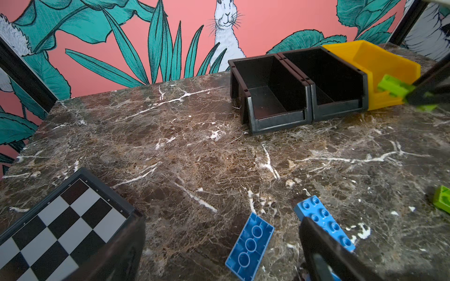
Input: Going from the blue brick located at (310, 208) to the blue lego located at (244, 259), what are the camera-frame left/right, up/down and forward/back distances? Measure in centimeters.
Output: left 9.2 cm, down 4.2 cm, back 2.9 cm
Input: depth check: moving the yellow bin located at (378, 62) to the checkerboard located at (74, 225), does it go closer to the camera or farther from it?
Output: closer
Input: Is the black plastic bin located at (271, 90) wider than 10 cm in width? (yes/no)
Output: yes
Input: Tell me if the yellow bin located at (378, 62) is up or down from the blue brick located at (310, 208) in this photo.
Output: up
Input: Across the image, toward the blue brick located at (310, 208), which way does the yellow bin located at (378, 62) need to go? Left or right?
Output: left
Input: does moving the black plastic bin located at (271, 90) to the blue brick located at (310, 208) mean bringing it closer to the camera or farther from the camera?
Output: closer
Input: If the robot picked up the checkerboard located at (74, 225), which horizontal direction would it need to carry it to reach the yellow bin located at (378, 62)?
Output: right
